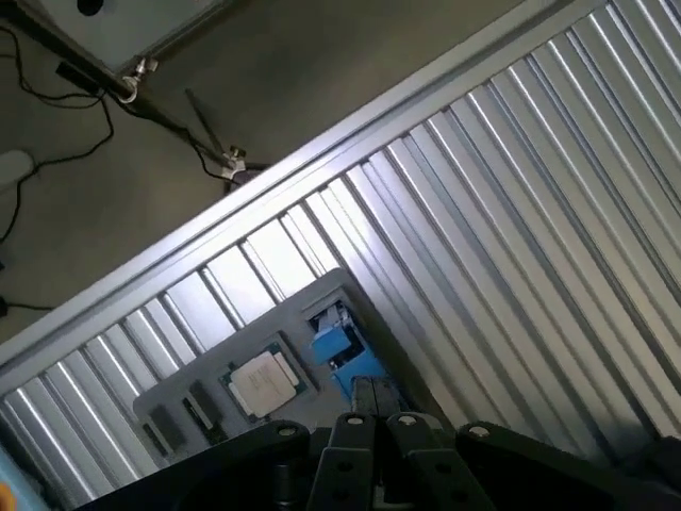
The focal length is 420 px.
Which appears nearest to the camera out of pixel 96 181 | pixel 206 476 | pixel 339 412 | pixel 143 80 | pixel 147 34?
pixel 206 476

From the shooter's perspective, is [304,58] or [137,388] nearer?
[137,388]

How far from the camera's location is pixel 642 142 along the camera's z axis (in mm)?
344

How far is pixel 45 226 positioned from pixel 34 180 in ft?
0.433

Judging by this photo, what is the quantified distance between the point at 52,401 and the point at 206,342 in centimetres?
13.6

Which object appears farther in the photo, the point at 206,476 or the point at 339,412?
the point at 339,412

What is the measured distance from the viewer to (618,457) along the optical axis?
13.60 inches

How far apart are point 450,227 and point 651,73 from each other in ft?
0.696

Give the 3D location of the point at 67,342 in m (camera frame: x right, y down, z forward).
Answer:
(-0.223, 0.067, 0.339)

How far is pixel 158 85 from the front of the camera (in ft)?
3.788

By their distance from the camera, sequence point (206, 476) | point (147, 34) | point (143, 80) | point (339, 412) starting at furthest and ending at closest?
point (147, 34)
point (143, 80)
point (339, 412)
point (206, 476)

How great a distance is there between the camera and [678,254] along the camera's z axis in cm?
34.3

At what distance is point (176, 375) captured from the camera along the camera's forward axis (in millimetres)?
337

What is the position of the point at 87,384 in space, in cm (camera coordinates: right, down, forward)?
(-20.8, 10.3, 34.2)

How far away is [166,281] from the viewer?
0.340 meters

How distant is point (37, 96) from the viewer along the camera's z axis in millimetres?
1158

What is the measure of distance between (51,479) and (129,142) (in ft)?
3.340

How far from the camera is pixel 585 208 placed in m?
0.343

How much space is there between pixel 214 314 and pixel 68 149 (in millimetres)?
1099

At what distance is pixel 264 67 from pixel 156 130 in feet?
1.131

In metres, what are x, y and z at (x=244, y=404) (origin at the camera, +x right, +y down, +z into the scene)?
(-0.074, 0.112, 0.325)

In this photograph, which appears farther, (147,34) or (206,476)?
(147,34)

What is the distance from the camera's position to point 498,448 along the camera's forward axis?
0.095 metres
